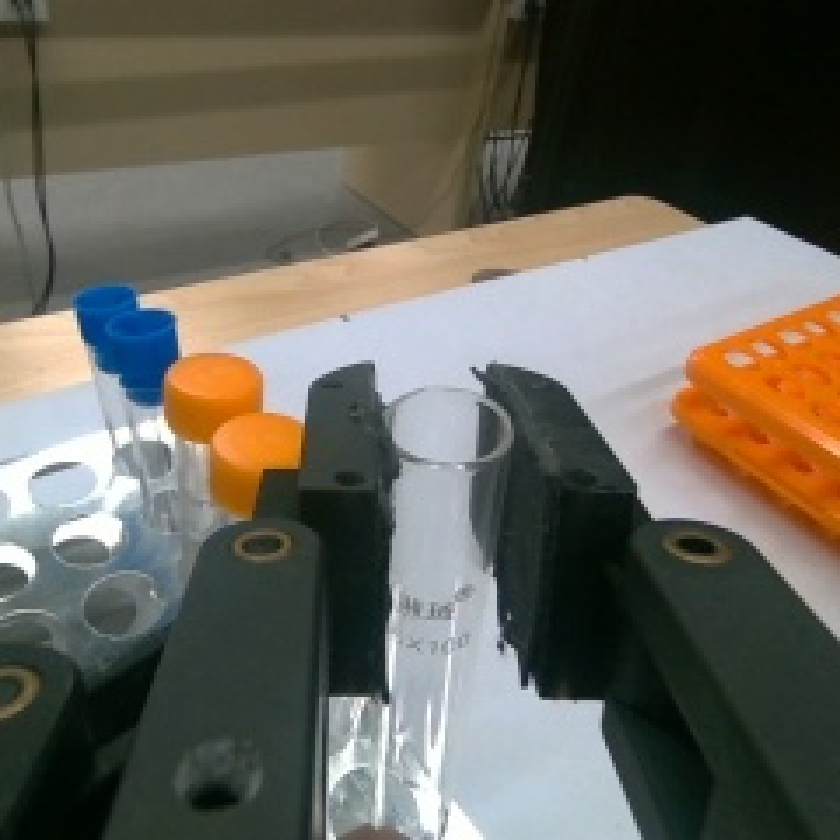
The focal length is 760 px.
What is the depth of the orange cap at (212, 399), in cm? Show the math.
Physical span: about 1.9 cm
Edges: (166, 399), (260, 399)
Span in the image = 260 - 166 = 94 px
Depth = focal length * physical span / span in the image = 760 * 1.9 / 94 = 15.4 cm
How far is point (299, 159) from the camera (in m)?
2.553
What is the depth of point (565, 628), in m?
0.083
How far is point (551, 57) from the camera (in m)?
1.401
